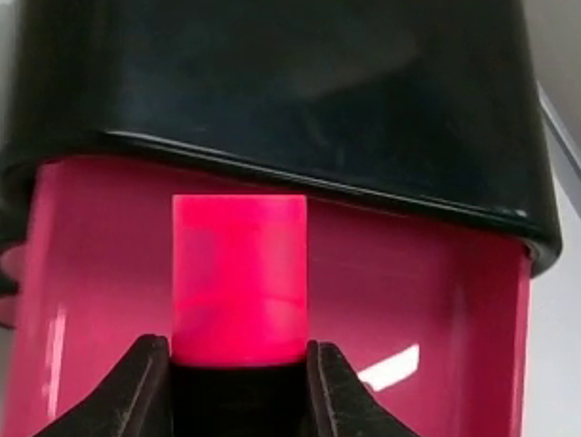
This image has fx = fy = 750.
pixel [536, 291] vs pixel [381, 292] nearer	Pixel [381, 292]
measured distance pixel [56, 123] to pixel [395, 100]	11 centimeters
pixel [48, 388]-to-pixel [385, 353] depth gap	5 centimeters
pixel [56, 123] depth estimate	20 centimeters
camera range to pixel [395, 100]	25 centimeters
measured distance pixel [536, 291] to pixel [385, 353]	25 centimeters
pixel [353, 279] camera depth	27 centimeters
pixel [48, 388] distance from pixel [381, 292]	12 centimeters
